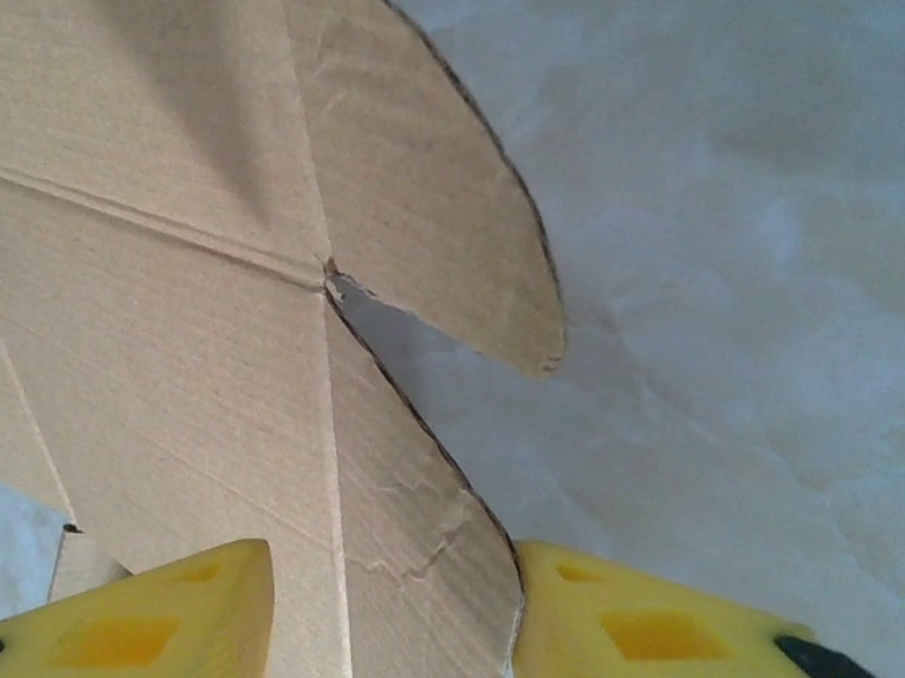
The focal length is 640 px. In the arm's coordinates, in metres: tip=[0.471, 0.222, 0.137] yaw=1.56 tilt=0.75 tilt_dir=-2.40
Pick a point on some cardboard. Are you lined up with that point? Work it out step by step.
Cardboard: at (181, 314)
Where the gripper would land, going straight down: (600, 469)
Error right in the image ≈ -0.053 m
Error up in the image ≈ 0.040 m
Image right, in the arm's axes = (cos(yaw), sin(yaw)) = (cos(1.56), sin(1.56)) = (0.011, 1.000)
Image up, in the arm's axes = (-sin(yaw), cos(yaw)) = (-1.000, 0.011)
Move = error right × image right + error up × image up = -0.053 × (0.011, 1.000) + 0.040 × (-1.000, 0.011) = (-0.041, -0.053) m
New position = tip + move = (0.471, 0.222) + (-0.041, -0.053) = (0.430, 0.169) m
Length of the move = √((-0.041)² + (-0.053)²) = 0.067 m
Lined up (within 0.02 m)? 0.067 ≥ 0.02, so no
